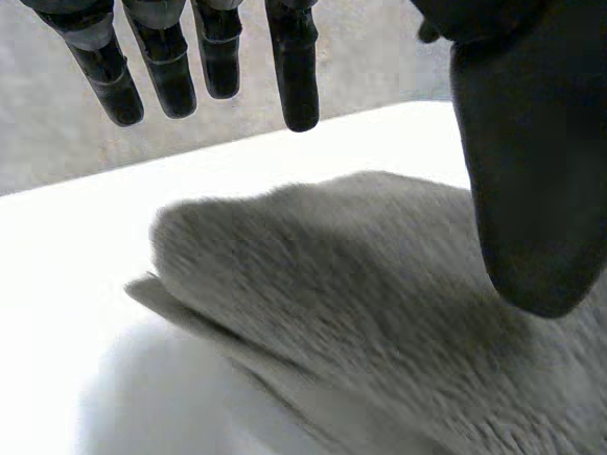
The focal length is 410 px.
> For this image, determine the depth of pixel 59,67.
0.559 m
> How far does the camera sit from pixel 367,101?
0.864 m
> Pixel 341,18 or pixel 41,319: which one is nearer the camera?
pixel 41,319
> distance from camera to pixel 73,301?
0.264 m
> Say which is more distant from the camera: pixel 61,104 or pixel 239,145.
pixel 239,145
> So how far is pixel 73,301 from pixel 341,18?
0.712 m
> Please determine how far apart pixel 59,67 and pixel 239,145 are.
0.277 m
